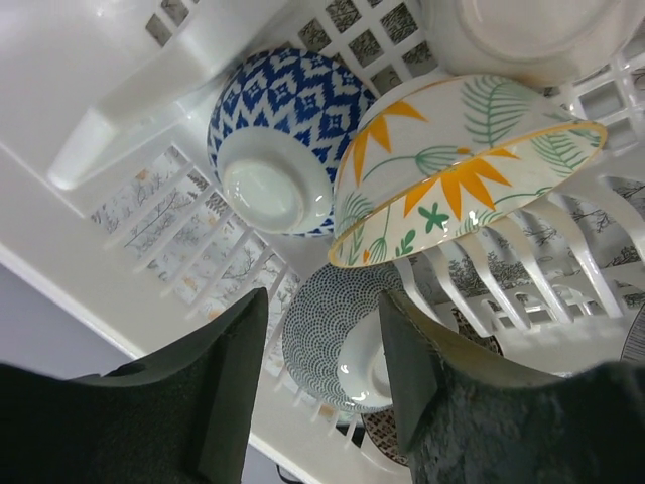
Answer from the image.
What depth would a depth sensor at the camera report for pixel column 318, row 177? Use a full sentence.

From where the picture was taken, pixel column 318, row 177 is about 0.207 m away.

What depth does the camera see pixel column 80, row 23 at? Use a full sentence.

The camera is separated from pixel column 80, row 23 by 0.220 m.

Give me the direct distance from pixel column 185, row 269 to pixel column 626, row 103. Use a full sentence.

The Euclidean distance from pixel column 185, row 269 to pixel column 626, row 103 measures 0.269 m.

